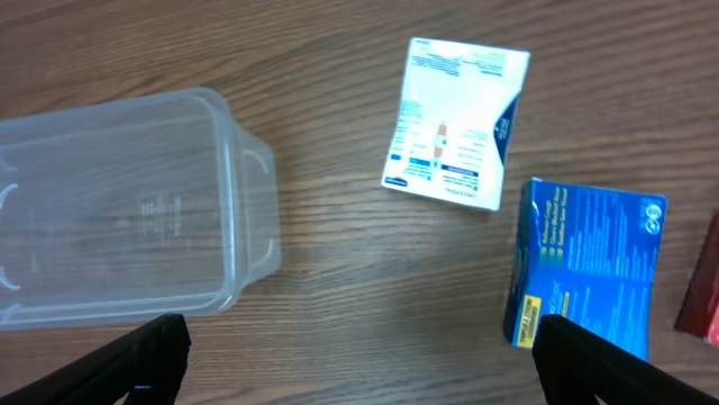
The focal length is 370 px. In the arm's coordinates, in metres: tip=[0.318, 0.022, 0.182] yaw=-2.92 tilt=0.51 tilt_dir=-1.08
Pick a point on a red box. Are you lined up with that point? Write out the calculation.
Red box: pixel (698, 322)
Spot straight below the gripper: (394, 260)
Offset right in the image ≈ 0.196 m
Offset up in the image ≈ -0.034 m
Image right, in the arm's axes = (cos(yaw), sin(yaw)) = (cos(-2.92), sin(-2.92)) = (-0.976, -0.220)
Image up, in the arm's axes = (-sin(yaw), cos(yaw)) = (0.220, -0.976)
Move = offset right × image right + offset up × image up = 0.196 × (-0.976, -0.220) + (-0.034) × (0.220, -0.976) = (-0.199, -0.010) m
New position = tip + move = (0.318, 0.022) + (-0.199, -0.010) = (0.119, 0.012) m
Distance to move = √((-0.199)² + (-0.010)²) = 0.199 m
Lined up (within 0.02 m)? 0.199 ≥ 0.02, so no
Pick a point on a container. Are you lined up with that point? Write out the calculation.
Container: pixel (140, 221)
Spot straight below the gripper: (394, 260)
Offset right in the image ≈ -0.228 m
Offset up in the image ≈ 0.031 m
Image right, in the arm's axes = (cos(yaw), sin(yaw)) = (cos(-2.92), sin(-2.92)) = (-0.976, -0.220)
Image up, in the arm's axes = (-sin(yaw), cos(yaw)) = (0.220, -0.976)
Move = offset right × image right + offset up × image up = -0.228 × (-0.976, -0.220) + 0.031 × (0.220, -0.976) = (0.229, 0.020) m
New position = tip + move = (0.318, 0.022) + (0.229, 0.020) = (0.547, 0.042) m
Distance to move = √(0.229² + 0.020²) = 0.230 m
Lined up (within 0.02 m)? 0.230 ≥ 0.02, so no
